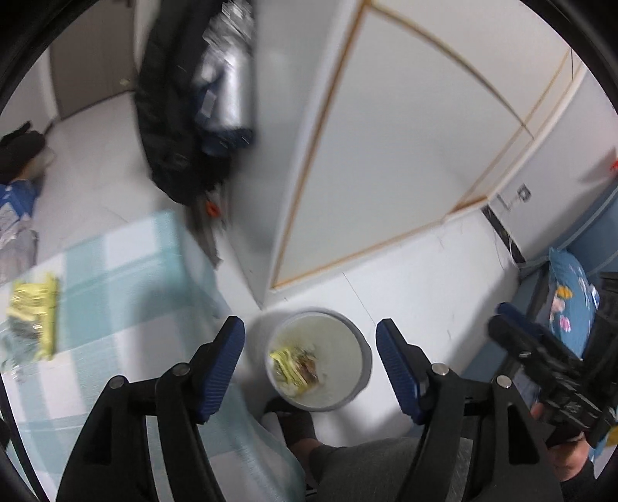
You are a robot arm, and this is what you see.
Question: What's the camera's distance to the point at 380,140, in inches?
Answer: The point at 380,140 sits about 11.0 in away.

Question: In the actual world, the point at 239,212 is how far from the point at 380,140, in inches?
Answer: That's roughly 14.2 in.

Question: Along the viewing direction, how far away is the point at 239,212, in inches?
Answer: I'd say 20.9 in.

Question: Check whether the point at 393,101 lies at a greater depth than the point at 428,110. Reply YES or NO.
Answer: NO.

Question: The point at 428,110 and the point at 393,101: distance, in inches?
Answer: I'd say 3.3 in.

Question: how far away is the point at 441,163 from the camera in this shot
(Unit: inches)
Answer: 17.1 in, roughly.

